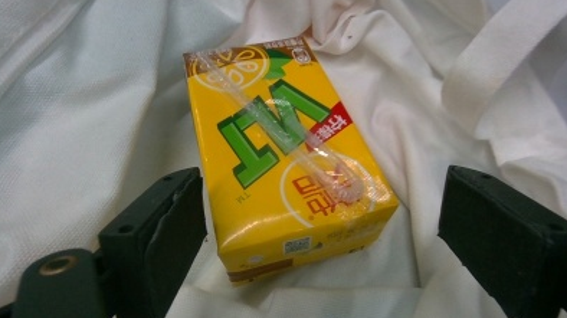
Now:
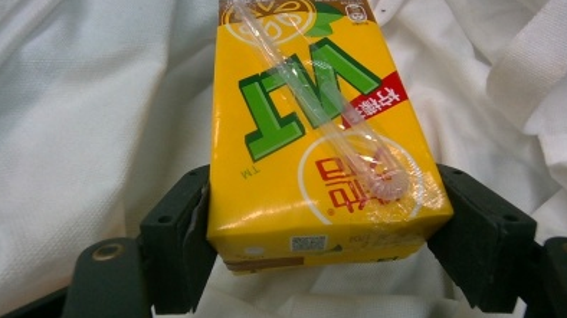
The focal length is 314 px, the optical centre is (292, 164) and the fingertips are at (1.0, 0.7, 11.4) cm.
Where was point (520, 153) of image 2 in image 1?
[477, 157]
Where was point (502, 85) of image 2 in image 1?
[453, 97]
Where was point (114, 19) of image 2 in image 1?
[107, 49]
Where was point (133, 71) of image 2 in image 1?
[124, 94]
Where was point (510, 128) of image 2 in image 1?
[466, 135]
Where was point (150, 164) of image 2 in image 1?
[140, 180]
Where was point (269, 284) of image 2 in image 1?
[262, 287]
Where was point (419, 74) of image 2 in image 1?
[385, 91]
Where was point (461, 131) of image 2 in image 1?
[424, 141]
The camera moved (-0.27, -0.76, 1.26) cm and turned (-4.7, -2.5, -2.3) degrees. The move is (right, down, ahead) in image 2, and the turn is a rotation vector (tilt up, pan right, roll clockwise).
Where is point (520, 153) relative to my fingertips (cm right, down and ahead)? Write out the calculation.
In image 1: (477, 157)
Lens distortion: small
With the camera's turn undone = (477, 157) rotated by (4.7, 2.5, 2.3) degrees = (497, 139)
Shift in x = 497 - 520 = -23 px
Pixels from centre = 497 - 292 = 205 px
Depth = (focal length × move right - pixels from centre × move ahead) / shift = (314 × (-0.27) - 205 × 1.26) / (-23) = (-84.78 - 258.3) / (-23) = -343.08 / (-23) = 14.9 cm
Right of the camera ≈ 11.0 cm
Down from the camera ≈ -0.5 cm
Offset = (right, down, depth) - fingertips = (11.0, -0.5, 14.9) - (1.0, 0.7, 11.4) = (10.0, -1.2, 3.5) cm
If I closed now, would that point be between the fingertips? no
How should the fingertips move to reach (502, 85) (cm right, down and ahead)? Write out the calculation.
In image 1: (453, 97)
Lens distortion: small, but the point shifts too little to triangulate reliably
Estimated depth ≈ 12.6 cm
Right of the camera ≈ 8.6 cm
Down from the camera ≈ -3.2 cm
Offset = (right, down, depth) - fingertips = (8.6, -3.2, 12.6) - (1.0, 0.7, 11.4) = (7.6, -3.9, 1.2) cm
If I closed now, would that point be between the fingertips? no
